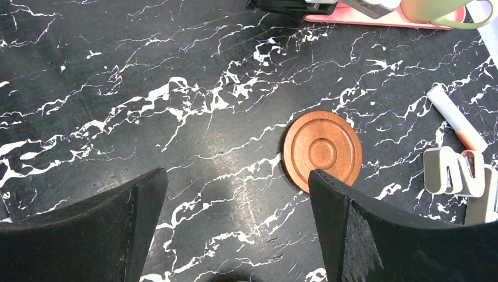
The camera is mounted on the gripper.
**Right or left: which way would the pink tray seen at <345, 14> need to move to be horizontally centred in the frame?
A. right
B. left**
B

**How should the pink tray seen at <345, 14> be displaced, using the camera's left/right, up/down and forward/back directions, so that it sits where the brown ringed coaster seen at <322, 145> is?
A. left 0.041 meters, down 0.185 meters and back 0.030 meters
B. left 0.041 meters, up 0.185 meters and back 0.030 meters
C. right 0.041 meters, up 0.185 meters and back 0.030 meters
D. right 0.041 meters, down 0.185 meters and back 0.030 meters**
A

